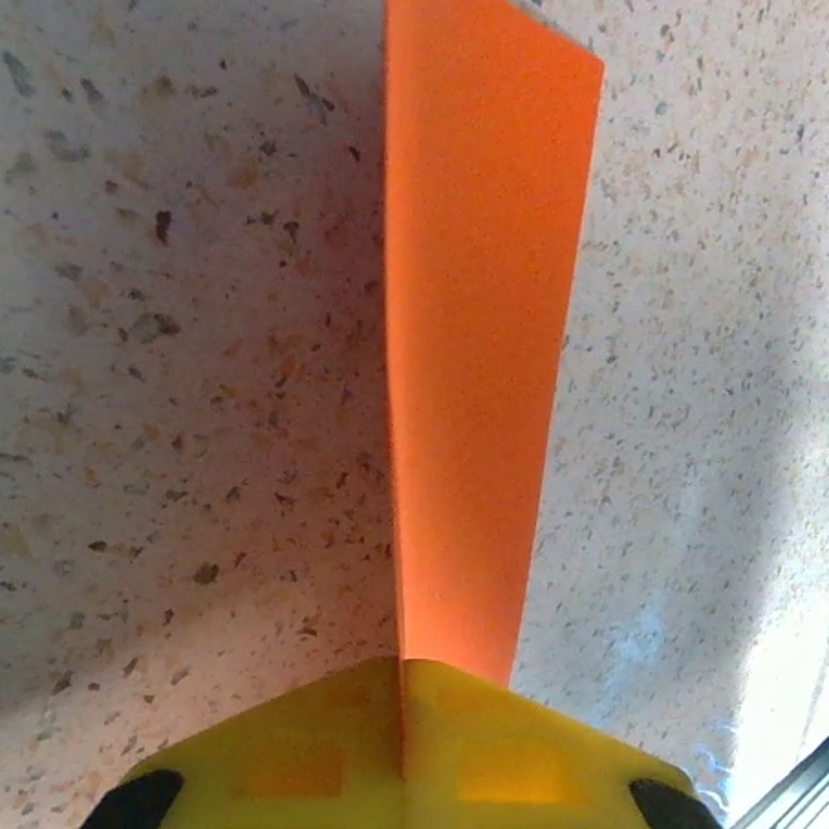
Counting only the direction the gripper points, the orange sheet at <476, 365> is ahead of the jaw tips by 2.0 inches.
The arm's lateral step to align the jaws with the orange sheet at <476, 365> is 0.5 inches right.
The gripper-frame vertical offset from the gripper line to the orange sheet at <476, 365> comes out to 1.1 inches up.
